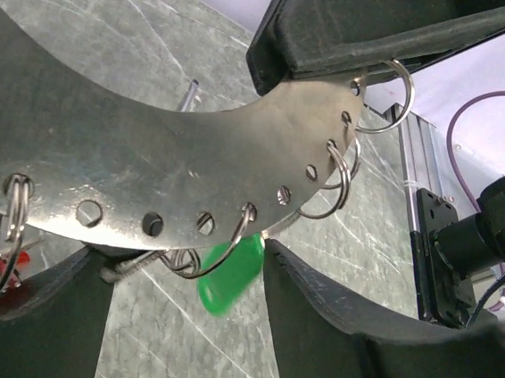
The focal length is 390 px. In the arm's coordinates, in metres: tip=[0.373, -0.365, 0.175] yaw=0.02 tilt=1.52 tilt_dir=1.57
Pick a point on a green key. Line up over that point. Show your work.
Green key: pixel (231, 275)
Where the gripper would land: (189, 243)
Error right in the picture ≈ 0.011 m
Error up in the picture ≈ -0.017 m
Picture right, in the arm's axes = (cos(yaw), sin(yaw)) = (cos(0.02), sin(0.02)) = (1.000, 0.020)
Picture up, in the arm's axes = (-sin(yaw), cos(yaw)) = (-0.020, 1.000)
Move = error right × picture right + error up × picture up = 0.011 × (1.000, 0.020) + (-0.017) × (-0.020, 1.000) = (0.011, -0.017) m
Target = tip + move = (0.373, -0.365) + (0.011, -0.017) = (0.384, -0.382) m
Length of the move = √(0.011² + (-0.017)²) = 0.02025 m
Lined up before the move (within 0.02 m)? 0.02025 ≥ 0.02, so no
